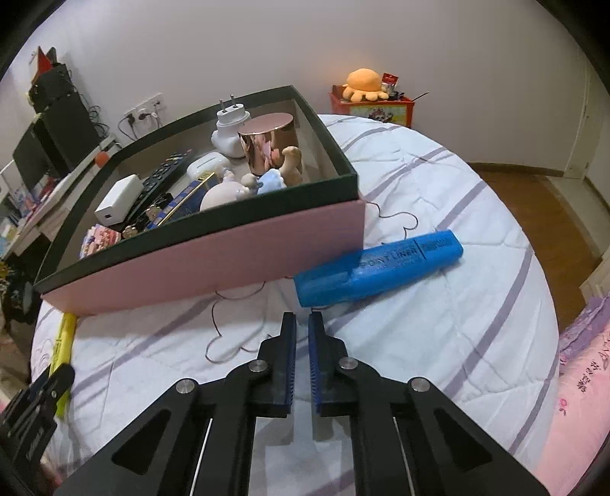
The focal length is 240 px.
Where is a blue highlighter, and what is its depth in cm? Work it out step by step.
Location: (380, 269)
Edge pixels: (372, 247), (386, 291)
Size in pixels = √((386 - 372)² + (291 - 247)²) = 46 px
True size ≈ 2.5 cm
Depth = focal length · true size / size in pixels = 240 · 2.5 / 46 = 13.0 cm
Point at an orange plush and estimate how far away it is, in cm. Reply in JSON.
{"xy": [363, 81], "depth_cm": 70.8}
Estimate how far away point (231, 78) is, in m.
0.788
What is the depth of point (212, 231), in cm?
10.5
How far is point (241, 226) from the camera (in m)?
0.105
